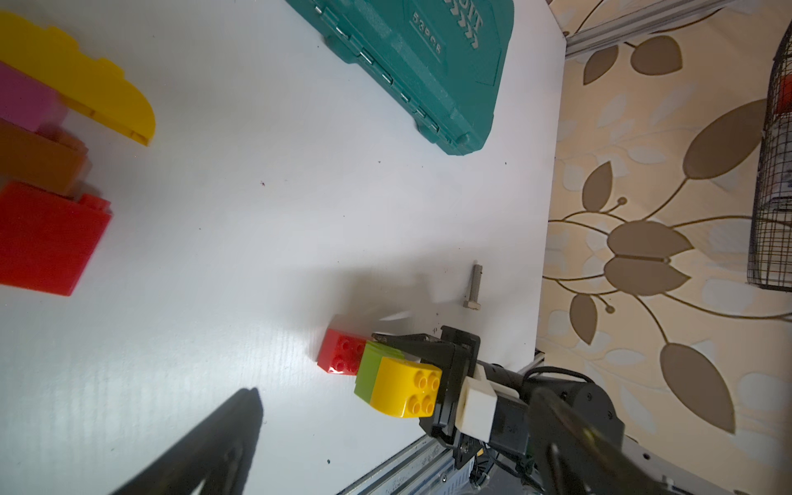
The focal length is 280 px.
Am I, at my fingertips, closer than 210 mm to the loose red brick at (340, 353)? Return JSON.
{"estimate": true}
